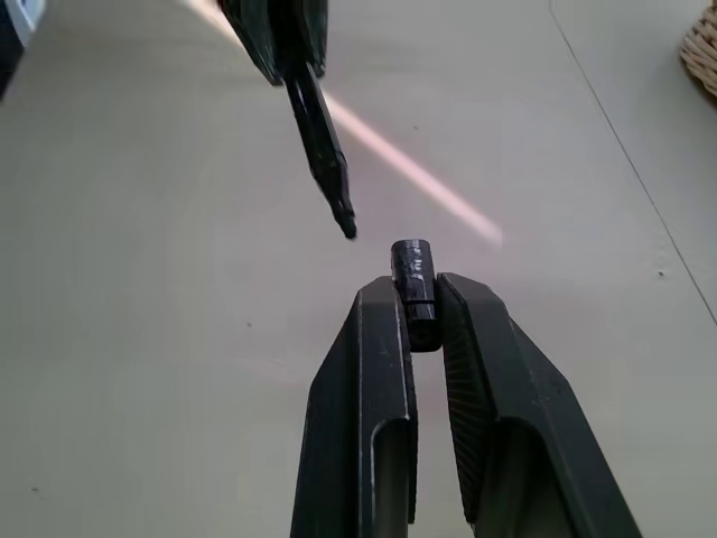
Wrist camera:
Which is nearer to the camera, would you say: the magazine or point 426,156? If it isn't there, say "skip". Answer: skip
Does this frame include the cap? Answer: yes
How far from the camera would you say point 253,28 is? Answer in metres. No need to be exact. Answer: 0.13 meters
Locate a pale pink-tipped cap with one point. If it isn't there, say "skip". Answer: skip
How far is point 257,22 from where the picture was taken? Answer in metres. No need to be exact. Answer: 0.13 meters
